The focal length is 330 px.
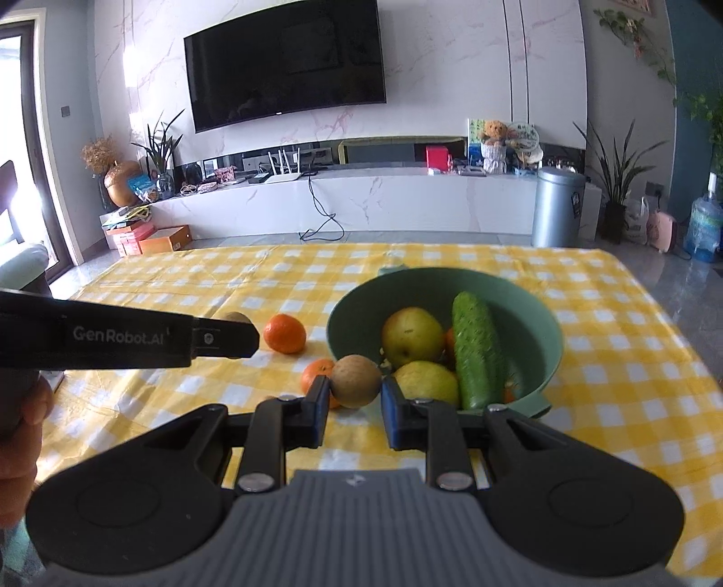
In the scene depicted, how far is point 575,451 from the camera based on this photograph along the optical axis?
0.192 feet

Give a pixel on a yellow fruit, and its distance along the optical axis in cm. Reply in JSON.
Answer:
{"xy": [427, 381], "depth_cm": 23.8}

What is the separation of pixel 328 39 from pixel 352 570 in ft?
6.521

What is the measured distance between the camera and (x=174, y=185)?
80.29 inches

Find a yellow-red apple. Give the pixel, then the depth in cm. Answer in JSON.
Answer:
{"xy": [411, 336], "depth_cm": 30.2}

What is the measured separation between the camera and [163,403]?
12.31 inches

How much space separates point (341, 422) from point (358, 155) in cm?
185.6

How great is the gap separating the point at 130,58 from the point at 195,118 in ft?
3.095

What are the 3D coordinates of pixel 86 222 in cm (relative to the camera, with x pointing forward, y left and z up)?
(207.6, 223.2, 67.6)

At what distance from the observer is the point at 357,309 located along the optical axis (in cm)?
32.0

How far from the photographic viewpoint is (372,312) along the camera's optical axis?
1.093 ft

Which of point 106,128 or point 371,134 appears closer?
point 371,134

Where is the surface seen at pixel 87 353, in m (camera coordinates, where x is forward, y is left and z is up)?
(0.066, 0.069, -0.013)

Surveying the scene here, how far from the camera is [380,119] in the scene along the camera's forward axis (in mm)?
1697

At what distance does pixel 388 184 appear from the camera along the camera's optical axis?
165.9 centimetres

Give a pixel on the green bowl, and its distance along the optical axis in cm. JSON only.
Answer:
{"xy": [545, 325], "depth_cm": 26.6}

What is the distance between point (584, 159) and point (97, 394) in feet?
7.553

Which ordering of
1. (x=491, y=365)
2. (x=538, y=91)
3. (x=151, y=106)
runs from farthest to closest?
(x=151, y=106), (x=538, y=91), (x=491, y=365)

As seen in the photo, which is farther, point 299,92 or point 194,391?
point 299,92

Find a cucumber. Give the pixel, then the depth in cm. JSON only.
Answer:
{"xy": [477, 347], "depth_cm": 24.5}

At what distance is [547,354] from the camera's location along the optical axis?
0.824 ft
